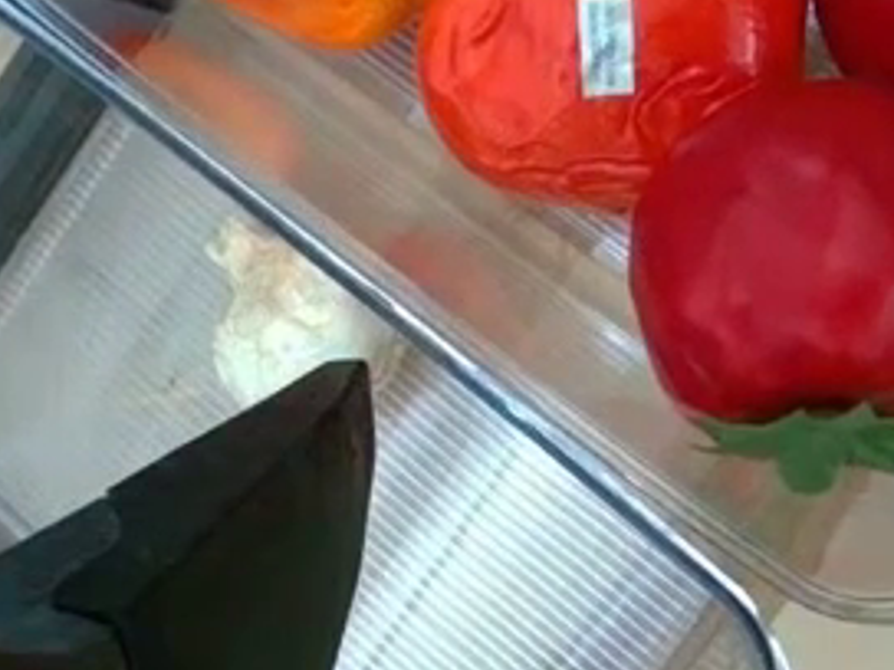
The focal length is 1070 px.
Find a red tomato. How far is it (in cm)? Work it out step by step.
Location: (619, 1)
Endpoints: (425, 16), (800, 59)
Apparent size = sqrt((800 - 425)**2 + (59 - 16)**2) = 377 px
Real size ~ 7.6 cm
Distance from the camera = focal length * real size / apparent size = 1070 * 7.6 / 377 = 21.6 cm
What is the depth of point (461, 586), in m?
0.266
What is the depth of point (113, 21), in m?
0.278
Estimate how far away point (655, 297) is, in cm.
17.8
